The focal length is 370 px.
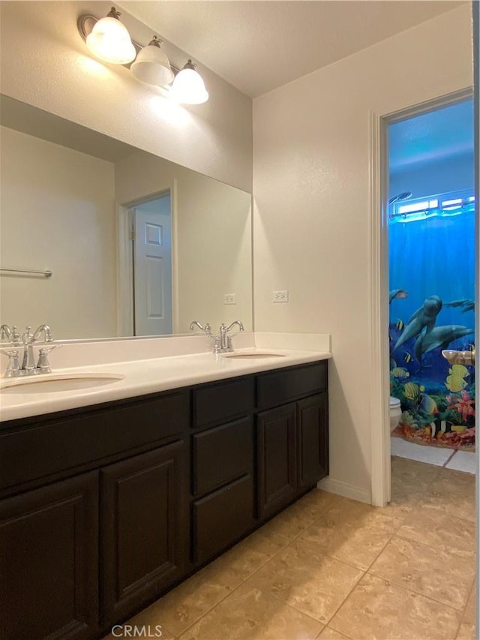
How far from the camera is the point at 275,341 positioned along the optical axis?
7.68 ft

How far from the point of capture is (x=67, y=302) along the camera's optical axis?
1.59m

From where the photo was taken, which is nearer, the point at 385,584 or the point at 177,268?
the point at 385,584

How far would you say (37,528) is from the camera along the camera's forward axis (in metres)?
0.92

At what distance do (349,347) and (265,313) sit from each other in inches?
23.8

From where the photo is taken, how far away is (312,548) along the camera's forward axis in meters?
1.60

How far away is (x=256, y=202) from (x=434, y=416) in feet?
7.37

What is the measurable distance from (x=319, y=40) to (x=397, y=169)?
1.71 meters

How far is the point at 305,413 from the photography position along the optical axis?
6.31 ft

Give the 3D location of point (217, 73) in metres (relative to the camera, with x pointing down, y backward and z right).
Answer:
(-1.43, -2.15, -0.13)

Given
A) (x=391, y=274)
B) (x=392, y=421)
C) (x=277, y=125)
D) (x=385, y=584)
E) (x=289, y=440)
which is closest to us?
(x=385, y=584)

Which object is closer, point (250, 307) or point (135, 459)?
point (135, 459)

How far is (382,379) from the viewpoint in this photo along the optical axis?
1963mm

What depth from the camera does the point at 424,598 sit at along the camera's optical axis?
1.31 meters

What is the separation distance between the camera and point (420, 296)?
322cm

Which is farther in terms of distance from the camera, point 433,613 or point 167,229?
point 167,229

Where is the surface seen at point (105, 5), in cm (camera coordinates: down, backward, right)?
(-138, -162, -59)

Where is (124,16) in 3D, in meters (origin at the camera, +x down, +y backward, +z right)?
(-1.39, -1.69, -0.53)

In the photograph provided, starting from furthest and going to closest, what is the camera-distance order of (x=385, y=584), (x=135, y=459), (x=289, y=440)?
(x=289, y=440) > (x=385, y=584) > (x=135, y=459)

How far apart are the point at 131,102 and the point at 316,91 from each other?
3.57 feet

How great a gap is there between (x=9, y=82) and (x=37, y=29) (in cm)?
26

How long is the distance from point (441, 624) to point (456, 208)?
287cm

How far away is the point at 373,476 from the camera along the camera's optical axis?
1974 millimetres
